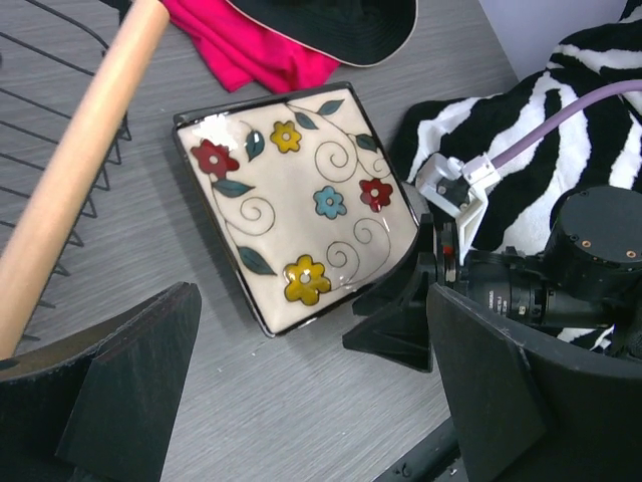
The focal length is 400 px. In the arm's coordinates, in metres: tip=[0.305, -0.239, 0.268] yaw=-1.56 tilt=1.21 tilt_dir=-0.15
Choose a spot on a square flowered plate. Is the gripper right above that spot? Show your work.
Square flowered plate: at (304, 198)
Spot straight below the gripper: (210, 335)
Error right in the picture ≈ 0.074 m
Error up in the picture ≈ 0.131 m
Picture right, in the arm's axes = (cos(yaw), sin(yaw)) = (cos(-1.56), sin(-1.56)) = (0.011, -1.000)
Picture up, in the arm's axes = (-sin(yaw), cos(yaw)) = (1.000, 0.011)
Move = error right × picture right + error up × picture up = 0.074 × (0.011, -1.000) + 0.131 × (1.000, 0.011) = (0.132, -0.073) m
New position = tip + move = (0.305, -0.239) + (0.132, -0.073) = (0.437, -0.312) m
Distance to move = √(0.132² + (-0.073)²) = 0.151 m
Lined up (within 0.02 m)? 0.151 ≥ 0.02, so no
